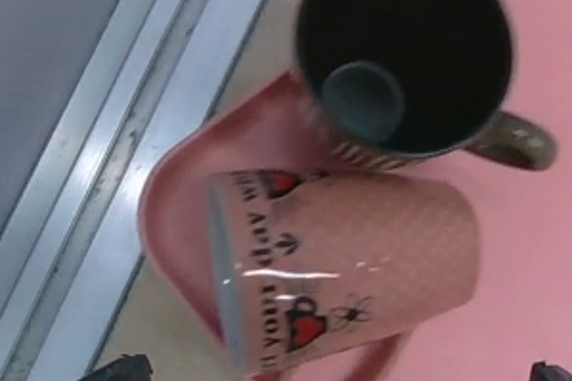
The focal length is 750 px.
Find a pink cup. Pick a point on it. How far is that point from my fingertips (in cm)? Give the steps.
Where the fingertips would meet: pixel (338, 376), depth ≈ 14.8 cm
Pink cup: pixel (339, 267), depth ≈ 23.6 cm
Ahead = object depth - fingertip depth = 23.6 - 14.8 = 8.8 cm
Right of the fingertips ≈ -0.4 cm
Down from the fingertips ≈ -2.0 cm
Distance = √(ahead² + right² + down²) = √(8.8² + (-0.4)² + (-2.0)²) = 9.0 cm
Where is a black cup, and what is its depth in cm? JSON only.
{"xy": [402, 46], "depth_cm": 27.6}
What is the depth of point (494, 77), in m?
0.23
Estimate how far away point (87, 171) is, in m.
0.30
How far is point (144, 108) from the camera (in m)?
0.31
